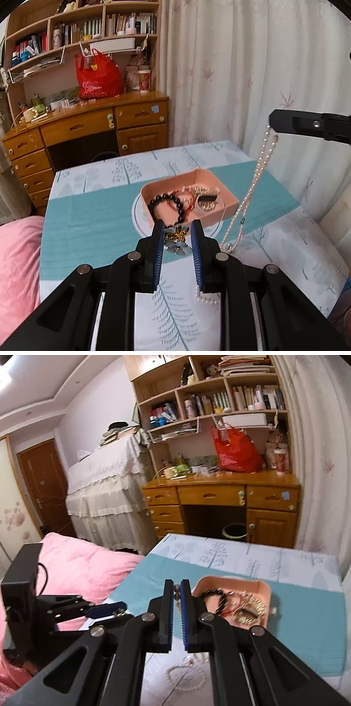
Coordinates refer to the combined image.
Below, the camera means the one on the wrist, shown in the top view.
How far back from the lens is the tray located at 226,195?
14.0 inches or so.
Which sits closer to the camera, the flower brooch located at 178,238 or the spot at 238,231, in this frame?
The flower brooch located at 178,238 is closest.
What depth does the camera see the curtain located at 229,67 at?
20.7 inches.
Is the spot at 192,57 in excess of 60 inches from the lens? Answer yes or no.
No
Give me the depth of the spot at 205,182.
I'd estimate 16.2 inches.
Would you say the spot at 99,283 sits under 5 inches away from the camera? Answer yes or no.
Yes
